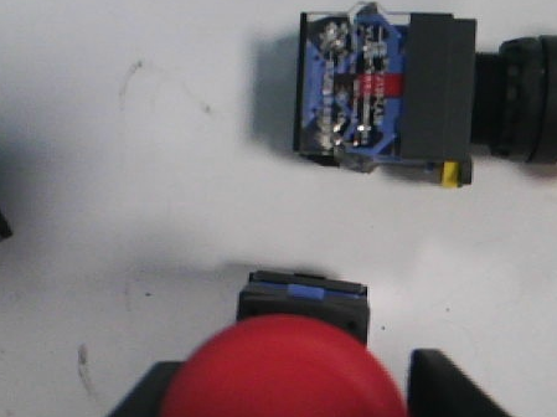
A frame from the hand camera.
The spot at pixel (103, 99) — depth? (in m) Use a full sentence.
Measured from the camera, the spot at pixel (103, 99) is 0.183 m away.
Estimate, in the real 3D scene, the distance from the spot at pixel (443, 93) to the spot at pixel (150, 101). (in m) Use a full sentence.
As the crow flies, the spot at pixel (443, 93) to the spot at pixel (150, 101) is 0.087 m.
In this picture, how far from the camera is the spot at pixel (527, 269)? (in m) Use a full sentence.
The range from the camera to the spot at pixel (527, 269) is 0.169 m.
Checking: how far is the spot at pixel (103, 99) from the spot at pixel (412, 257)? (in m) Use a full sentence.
The spot at pixel (412, 257) lies at a distance from the spot at pixel (103, 99) of about 0.101 m.
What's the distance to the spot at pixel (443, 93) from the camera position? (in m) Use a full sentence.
The picture puts the spot at pixel (443, 93) at a depth of 0.140 m.
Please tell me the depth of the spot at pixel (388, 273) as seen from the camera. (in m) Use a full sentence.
The camera is separated from the spot at pixel (388, 273) by 0.174 m.
